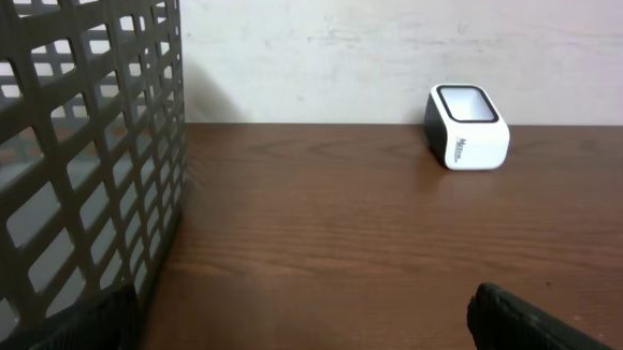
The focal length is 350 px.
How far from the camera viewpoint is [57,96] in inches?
5.21

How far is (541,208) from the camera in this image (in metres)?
0.421

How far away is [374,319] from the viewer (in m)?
0.285

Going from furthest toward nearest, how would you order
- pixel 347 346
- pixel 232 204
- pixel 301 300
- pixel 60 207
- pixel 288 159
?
pixel 288 159 > pixel 232 204 > pixel 301 300 > pixel 347 346 > pixel 60 207

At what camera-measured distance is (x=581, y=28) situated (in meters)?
0.552

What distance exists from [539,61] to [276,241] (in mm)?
526

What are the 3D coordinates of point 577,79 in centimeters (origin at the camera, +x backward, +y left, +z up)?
(-59.7, -44.8, 16.1)

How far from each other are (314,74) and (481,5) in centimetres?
26.7

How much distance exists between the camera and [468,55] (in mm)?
560

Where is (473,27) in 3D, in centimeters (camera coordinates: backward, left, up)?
(-53.8, -24.6, 22.5)

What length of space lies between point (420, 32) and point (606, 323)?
16.76 inches

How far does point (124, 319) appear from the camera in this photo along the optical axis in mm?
90

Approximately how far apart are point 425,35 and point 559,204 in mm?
300

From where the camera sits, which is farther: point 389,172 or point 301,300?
point 389,172

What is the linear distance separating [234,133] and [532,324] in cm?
53.1

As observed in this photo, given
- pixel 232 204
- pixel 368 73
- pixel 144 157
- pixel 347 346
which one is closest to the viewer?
pixel 144 157

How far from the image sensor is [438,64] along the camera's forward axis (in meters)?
0.564

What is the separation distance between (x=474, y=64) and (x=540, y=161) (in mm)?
182

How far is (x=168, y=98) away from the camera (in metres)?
0.286

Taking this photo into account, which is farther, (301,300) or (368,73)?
(368,73)

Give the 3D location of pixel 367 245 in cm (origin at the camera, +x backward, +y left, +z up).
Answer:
(-35.8, -5.7, -7.2)

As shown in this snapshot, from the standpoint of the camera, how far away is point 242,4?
49.5 cm

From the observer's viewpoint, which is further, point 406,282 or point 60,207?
point 406,282
